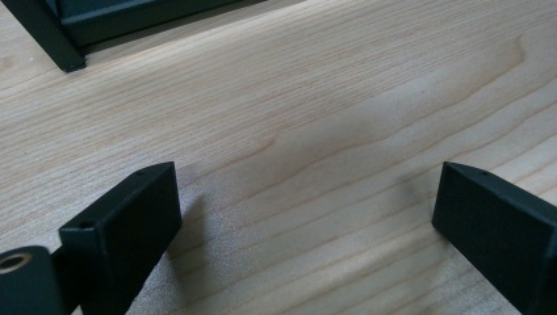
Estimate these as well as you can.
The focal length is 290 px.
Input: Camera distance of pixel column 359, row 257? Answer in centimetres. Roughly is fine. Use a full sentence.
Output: Pixel column 359, row 257 appears at a camera distance of 12 centimetres.
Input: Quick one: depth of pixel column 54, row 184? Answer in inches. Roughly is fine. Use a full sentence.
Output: The camera is separated from pixel column 54, row 184 by 5 inches.
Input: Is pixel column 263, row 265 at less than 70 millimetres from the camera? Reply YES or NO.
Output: NO
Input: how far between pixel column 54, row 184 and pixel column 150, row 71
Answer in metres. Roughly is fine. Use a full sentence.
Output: As the crow flies, pixel column 54, row 184 to pixel column 150, row 71 is 0.08 metres.
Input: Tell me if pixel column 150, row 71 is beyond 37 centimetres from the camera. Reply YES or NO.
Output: NO
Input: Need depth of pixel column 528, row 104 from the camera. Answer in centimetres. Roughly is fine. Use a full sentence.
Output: The camera sees pixel column 528, row 104 at a depth of 16 centimetres.
